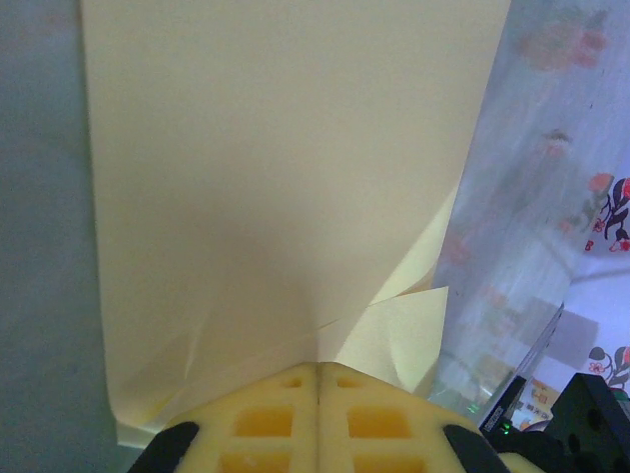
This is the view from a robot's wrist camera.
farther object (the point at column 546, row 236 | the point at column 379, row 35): point at column 546, row 236
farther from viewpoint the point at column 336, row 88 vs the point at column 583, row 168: point at column 583, row 168
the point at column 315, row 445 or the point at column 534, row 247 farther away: point at column 534, row 247
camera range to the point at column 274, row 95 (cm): 6
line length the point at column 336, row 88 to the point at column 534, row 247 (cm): 24
